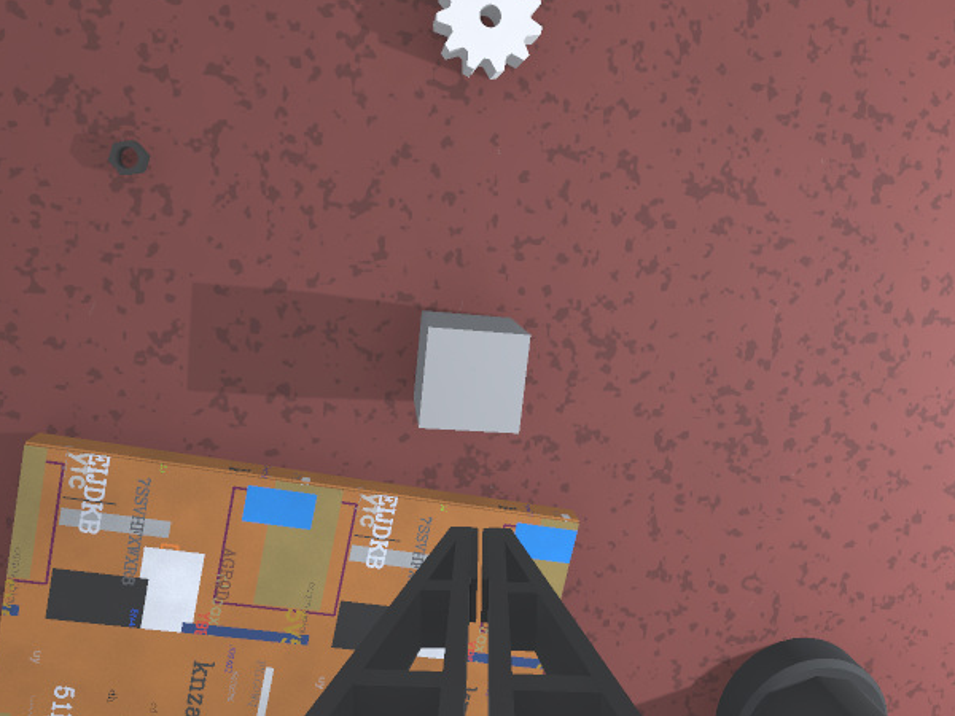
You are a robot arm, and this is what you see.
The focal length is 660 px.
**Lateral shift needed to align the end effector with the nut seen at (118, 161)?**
Left by 5.9 inches

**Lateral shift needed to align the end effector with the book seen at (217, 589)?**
Left by 4.7 inches

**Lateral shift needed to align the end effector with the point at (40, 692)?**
Left by 7.7 inches

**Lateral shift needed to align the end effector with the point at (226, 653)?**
Left by 4.6 inches

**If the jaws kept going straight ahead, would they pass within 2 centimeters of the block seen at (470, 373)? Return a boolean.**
True

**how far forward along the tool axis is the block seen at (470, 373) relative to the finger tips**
4.9 inches

